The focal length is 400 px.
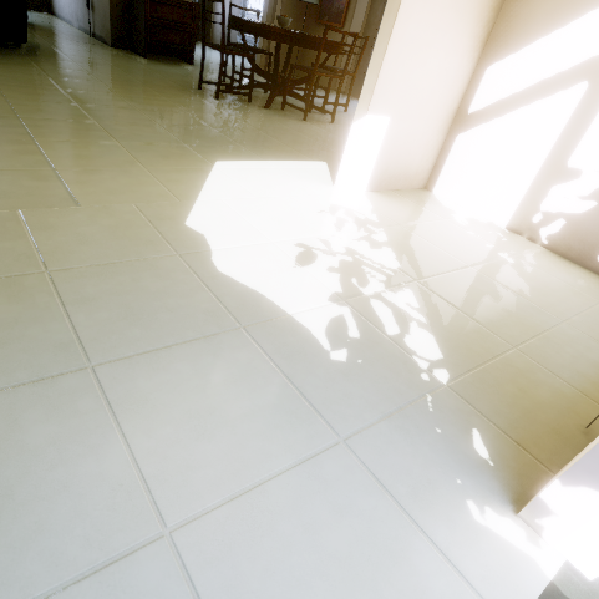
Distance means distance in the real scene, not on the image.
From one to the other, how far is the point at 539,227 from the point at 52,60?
5286 mm

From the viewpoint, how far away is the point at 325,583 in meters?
0.76

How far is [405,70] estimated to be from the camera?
2.65 meters

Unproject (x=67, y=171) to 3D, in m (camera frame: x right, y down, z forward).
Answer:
(-1.26, -0.69, 2.14)

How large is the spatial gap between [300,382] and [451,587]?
62 centimetres

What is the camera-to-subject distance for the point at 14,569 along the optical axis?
64cm

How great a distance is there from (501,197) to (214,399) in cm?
278

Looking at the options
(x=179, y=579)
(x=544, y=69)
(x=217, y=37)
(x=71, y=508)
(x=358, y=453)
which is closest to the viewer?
(x=179, y=579)

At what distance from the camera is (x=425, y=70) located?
275cm

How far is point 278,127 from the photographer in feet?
13.9

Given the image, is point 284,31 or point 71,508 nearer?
point 71,508

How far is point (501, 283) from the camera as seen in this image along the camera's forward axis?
2.21 meters

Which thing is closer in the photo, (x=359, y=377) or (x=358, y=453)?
(x=358, y=453)

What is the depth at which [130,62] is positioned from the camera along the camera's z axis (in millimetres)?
5664

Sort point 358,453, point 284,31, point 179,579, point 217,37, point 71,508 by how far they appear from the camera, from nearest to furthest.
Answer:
1. point 179,579
2. point 71,508
3. point 358,453
4. point 284,31
5. point 217,37

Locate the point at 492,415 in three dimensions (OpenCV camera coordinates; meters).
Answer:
(0.62, 0.38, 1.30)

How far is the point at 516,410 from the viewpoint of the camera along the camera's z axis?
135 cm

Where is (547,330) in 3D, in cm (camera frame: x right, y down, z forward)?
(111, 15, 188)

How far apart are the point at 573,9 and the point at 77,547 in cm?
351

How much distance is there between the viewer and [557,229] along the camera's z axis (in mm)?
2818

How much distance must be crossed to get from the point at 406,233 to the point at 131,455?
6.82 feet

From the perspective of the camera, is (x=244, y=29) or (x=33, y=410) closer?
(x=33, y=410)

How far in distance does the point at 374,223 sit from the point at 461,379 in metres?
1.34
